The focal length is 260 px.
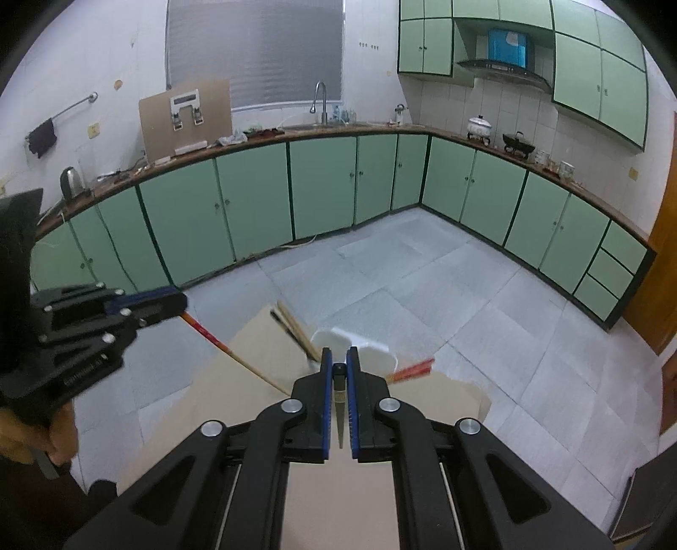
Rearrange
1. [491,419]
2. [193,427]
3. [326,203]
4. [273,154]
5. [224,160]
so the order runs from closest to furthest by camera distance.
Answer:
[193,427] → [491,419] → [224,160] → [273,154] → [326,203]

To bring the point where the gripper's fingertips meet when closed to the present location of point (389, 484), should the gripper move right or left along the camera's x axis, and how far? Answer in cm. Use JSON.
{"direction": "right", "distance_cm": 8.8}

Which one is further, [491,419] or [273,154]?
[273,154]

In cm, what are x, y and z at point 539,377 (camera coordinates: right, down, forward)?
(107.1, 47.5, 102.0)

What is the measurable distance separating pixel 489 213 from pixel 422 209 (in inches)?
29.28

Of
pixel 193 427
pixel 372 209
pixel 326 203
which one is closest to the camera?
pixel 193 427

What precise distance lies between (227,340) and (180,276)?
0.563 m

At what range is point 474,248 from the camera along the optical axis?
1.917m

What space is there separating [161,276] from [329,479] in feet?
4.795

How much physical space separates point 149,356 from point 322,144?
1604mm

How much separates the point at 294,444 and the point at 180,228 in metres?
1.513

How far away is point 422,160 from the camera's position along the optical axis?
6.897 ft

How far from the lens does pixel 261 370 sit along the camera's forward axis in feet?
1.754

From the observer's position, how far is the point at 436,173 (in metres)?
2.115

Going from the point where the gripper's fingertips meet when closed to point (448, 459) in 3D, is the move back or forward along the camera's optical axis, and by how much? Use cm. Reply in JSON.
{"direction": "back", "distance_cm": 6.8}

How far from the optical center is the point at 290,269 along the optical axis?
165.3cm

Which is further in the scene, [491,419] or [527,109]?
[527,109]

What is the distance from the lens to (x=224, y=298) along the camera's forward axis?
4.695 feet

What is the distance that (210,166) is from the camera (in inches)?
45.49

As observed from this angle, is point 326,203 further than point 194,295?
Yes

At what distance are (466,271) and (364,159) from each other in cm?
108.5

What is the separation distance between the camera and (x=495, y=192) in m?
1.718

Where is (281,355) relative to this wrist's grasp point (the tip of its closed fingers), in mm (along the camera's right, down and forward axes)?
(-131, 116, 439)

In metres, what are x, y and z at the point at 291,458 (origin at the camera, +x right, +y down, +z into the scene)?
(-0.014, 0.051, 0.064)

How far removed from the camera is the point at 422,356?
3.829 ft

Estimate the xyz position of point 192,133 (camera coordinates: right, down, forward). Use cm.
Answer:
(-84.8, -89.6, 113.2)

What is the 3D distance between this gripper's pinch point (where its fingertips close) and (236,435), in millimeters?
70
